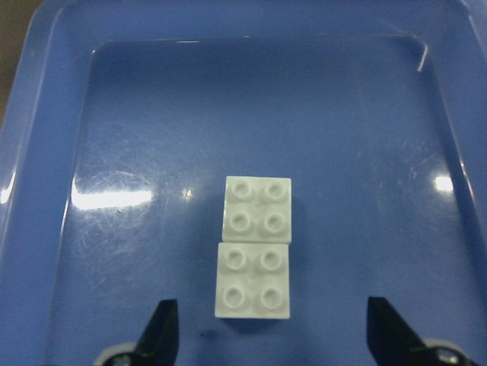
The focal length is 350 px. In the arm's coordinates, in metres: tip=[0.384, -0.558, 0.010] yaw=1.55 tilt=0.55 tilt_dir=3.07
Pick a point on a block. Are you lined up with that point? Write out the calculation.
Block: at (253, 272)
Spot straight below the gripper: (271, 310)
Gap right in the image ≈ -0.008 m
Gap up in the image ≈ 0.015 m
Image right, in the arm's axes = (cos(yaw), sin(yaw)) = (cos(1.55), sin(1.55)) = (0.021, 1.000)
Image up, in the arm's axes = (-sin(yaw), cos(yaw)) = (-1.000, 0.021)
Move = gap right * image right + gap up * image up = -0.008 * (0.021, 1.000) + 0.015 * (-1.000, 0.021) = (-0.015, -0.008) m
New position = tip + move = (0.384, -0.558) + (-0.015, -0.008) = (0.369, -0.566) m
Length of the move = sqrt((-0.015)^2 + (-0.008)^2) = 0.017 m
Lined up (within 0.02 m)? 0.017 < 0.02, so yes
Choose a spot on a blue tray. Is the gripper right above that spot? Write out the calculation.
Blue tray: at (148, 101)
Spot straight below the gripper: (271, 310)
Gap right in the image ≈ -0.069 m
Gap up in the image ≈ 0.121 m
Image right, in the arm's axes = (cos(yaw), sin(yaw)) = (cos(1.55), sin(1.55)) = (0.021, 1.000)
Image up, in the arm's axes = (-sin(yaw), cos(yaw)) = (-1.000, 0.021)
Move = gap right * image right + gap up * image up = -0.069 * (0.021, 1.000) + 0.121 * (-1.000, 0.021) = (-0.122, -0.066) m
New position = tip + move = (0.384, -0.558) + (-0.122, -0.066) = (0.262, -0.624) m
Length of the move = sqrt((-0.122)^2 + (-0.066)^2) = 0.139 m
Lined up (within 0.02 m)? 0.139 >= 0.02, so no
